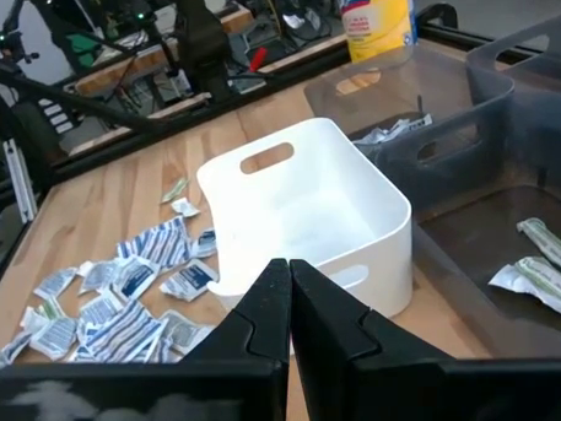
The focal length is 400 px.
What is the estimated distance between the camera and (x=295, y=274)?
0.313ft

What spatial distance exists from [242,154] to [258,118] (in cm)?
28.9

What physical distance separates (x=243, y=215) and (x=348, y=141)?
0.14 meters

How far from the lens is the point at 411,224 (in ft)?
0.86

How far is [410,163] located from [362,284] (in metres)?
0.12

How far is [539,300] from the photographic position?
256 mm

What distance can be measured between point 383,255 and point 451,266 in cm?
4.0

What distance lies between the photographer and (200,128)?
720 mm

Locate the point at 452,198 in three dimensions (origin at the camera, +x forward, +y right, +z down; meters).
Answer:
(0.344, 0.144, -0.010)

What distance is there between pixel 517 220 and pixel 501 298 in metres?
0.08

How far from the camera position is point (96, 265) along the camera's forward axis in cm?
45.0

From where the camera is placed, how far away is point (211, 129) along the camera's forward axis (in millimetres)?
698

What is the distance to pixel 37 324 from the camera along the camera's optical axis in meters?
0.39

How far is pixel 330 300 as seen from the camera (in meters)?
0.08

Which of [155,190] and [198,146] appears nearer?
[155,190]

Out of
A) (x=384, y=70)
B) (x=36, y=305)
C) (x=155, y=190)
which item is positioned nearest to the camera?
(x=36, y=305)

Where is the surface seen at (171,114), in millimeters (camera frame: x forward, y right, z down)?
(768, -214, -187)

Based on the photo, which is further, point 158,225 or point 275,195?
point 158,225

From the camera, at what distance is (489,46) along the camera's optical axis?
39.2cm

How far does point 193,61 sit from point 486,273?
22.01 inches

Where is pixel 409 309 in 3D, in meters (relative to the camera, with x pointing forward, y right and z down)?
(0.284, 0.090, 0.070)

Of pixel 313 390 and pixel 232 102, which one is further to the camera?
pixel 232 102

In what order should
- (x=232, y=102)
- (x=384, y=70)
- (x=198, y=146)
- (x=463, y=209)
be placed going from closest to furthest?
1. (x=463, y=209)
2. (x=384, y=70)
3. (x=198, y=146)
4. (x=232, y=102)
